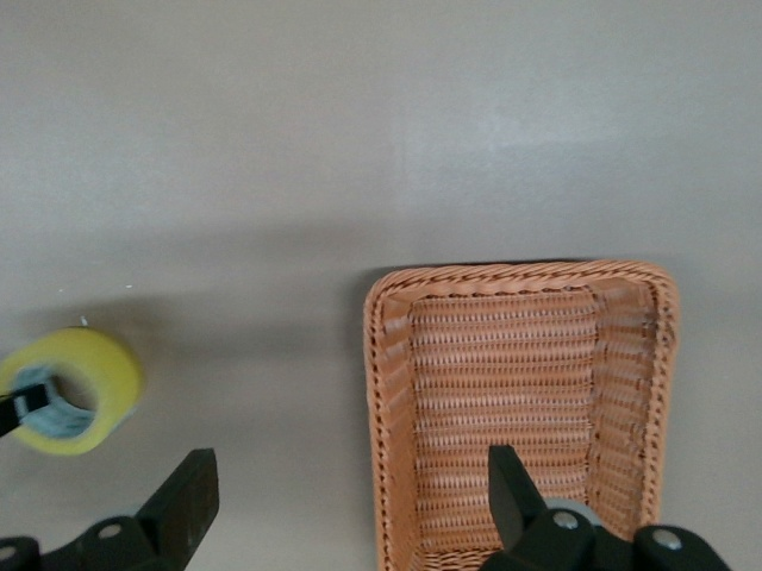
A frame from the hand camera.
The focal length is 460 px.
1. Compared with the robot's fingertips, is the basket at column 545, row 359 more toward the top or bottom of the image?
The basket at column 545, row 359 is nearer the top of the image than the robot's fingertips.
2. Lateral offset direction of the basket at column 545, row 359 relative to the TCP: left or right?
Pretty sure it's right.
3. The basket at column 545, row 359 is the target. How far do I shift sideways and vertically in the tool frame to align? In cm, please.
You'd move 16.4 cm to the right and 3.8 cm down.
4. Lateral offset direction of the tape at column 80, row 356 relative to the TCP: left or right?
Pretty sure it's left.
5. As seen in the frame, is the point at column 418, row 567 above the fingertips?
No.
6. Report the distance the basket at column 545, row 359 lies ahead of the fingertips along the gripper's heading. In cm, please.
Roughly 26.0 cm ahead of the tips.
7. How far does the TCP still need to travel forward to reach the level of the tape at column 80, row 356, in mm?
The tape at column 80, row 356: 246 mm.
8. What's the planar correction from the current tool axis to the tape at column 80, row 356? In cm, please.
The sideways and vertical offset from the gripper's axis to the tape at column 80, row 356 is 25.9 cm to the left and 3.0 cm down.
